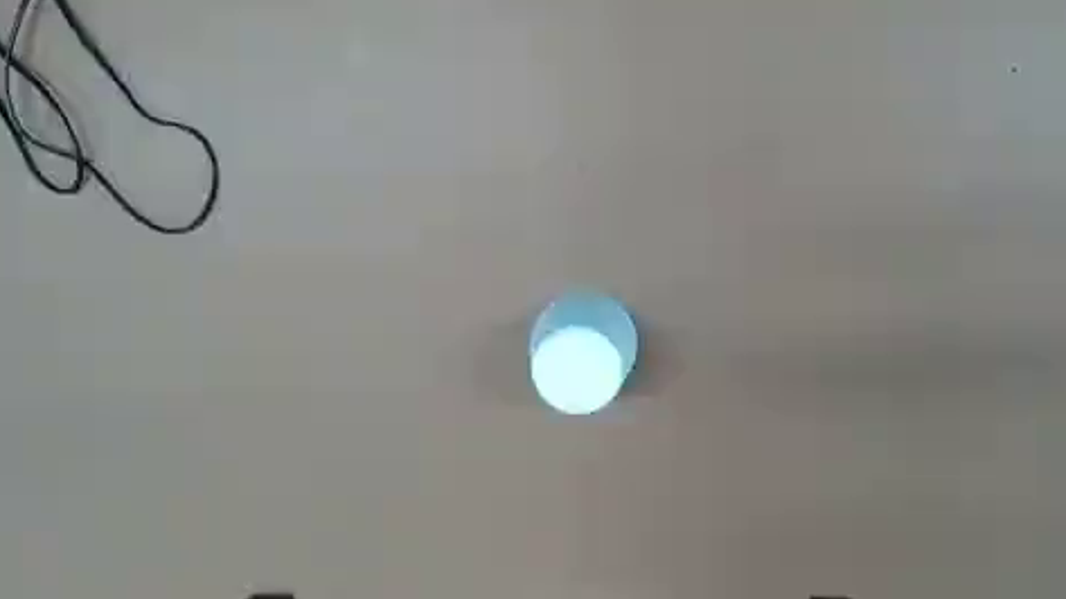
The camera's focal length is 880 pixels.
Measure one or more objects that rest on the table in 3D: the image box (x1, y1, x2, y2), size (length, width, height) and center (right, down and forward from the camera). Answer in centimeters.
1. light blue cylinder: [530, 290, 640, 417]; [6.5, 6.5, 8.3]; [3.6, 3.3, 58.4] cm

